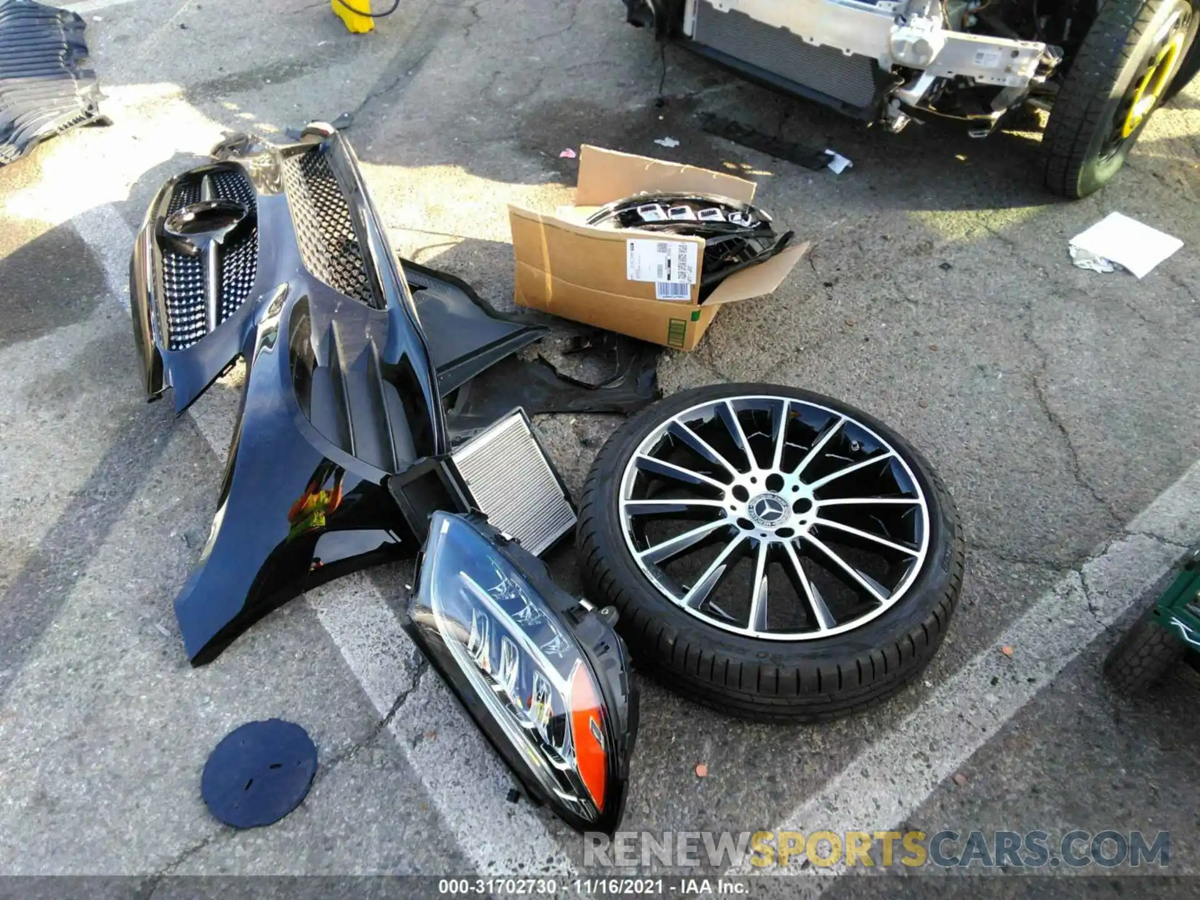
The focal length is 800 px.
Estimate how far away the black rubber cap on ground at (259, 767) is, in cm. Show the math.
Edge pixels: (201, 774), (316, 774)
True size ≈ 30.6 cm
Size in the image = 316 - 201 = 115 px
Distance from the camera = focal length · true size / size in the image = 800 · 30.6 / 115 = 212.9 cm
